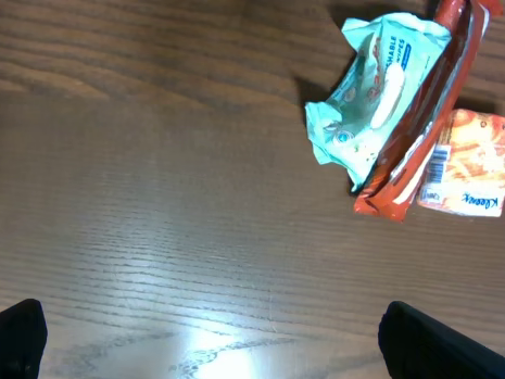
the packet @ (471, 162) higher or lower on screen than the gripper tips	higher
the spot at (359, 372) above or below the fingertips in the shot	below
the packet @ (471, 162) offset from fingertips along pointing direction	165 millimeters
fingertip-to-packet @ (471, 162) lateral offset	188 millimeters to the right
